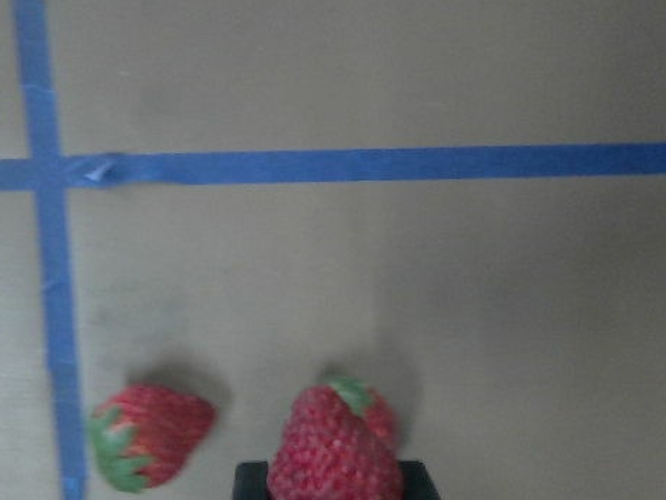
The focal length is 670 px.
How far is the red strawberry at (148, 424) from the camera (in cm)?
18.9
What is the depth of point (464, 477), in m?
0.222
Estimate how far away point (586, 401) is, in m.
0.218
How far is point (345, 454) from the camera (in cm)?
14.4
